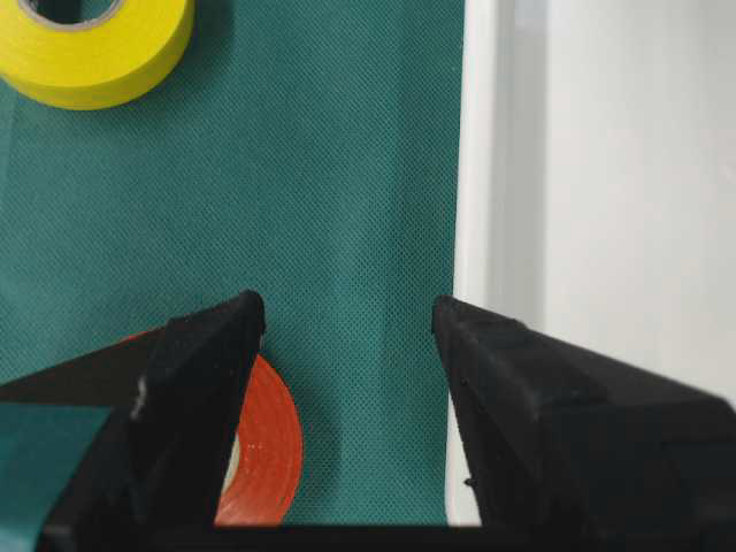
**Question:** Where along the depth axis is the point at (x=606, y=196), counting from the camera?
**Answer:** It's about 26.6 cm away.

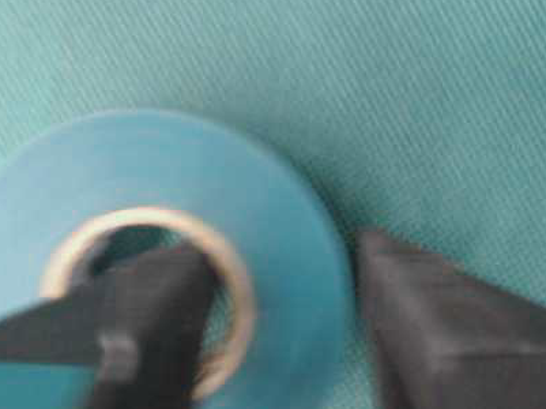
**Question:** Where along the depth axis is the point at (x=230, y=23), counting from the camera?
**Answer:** It's about 17.1 cm away.

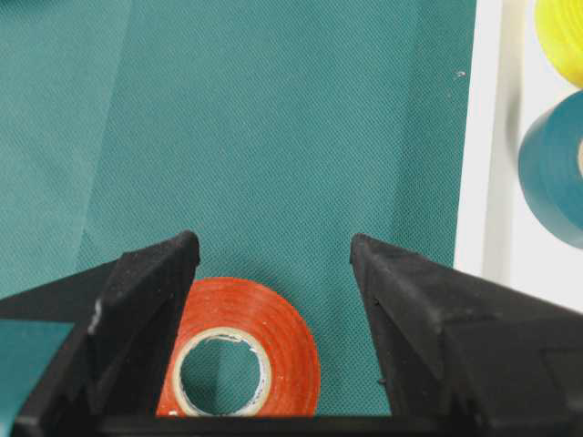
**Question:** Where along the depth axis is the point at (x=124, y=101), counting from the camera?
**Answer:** It's about 25.7 cm away.

